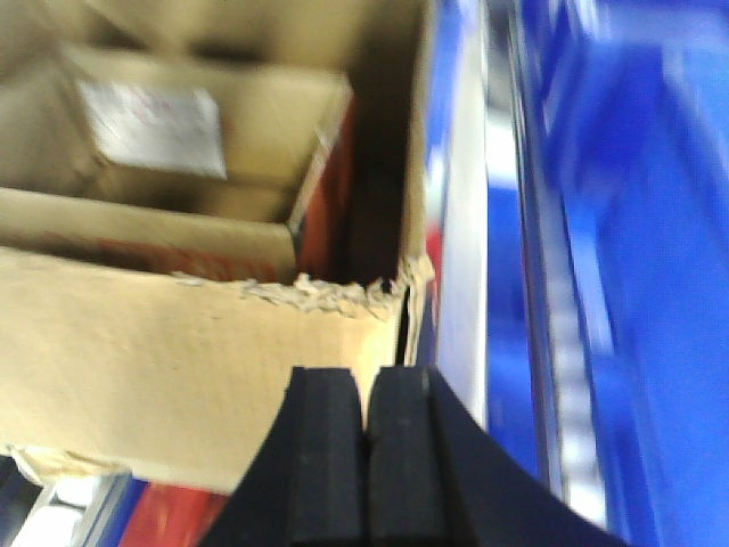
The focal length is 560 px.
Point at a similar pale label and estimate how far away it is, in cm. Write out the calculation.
Position in the image: (155, 128)
Endpoints: (87, 122), (220, 135)
Span in pixels = √((220 − 87)² + (135 − 122)²) = 134 px
True span ≈ 10.7 cm
Depth = focal length × true span ÷ span in pixels = 560 × 10.7 ÷ 134 = 44.7 cm
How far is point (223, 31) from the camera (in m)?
0.449
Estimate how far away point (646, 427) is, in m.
0.364
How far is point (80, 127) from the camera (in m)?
0.441
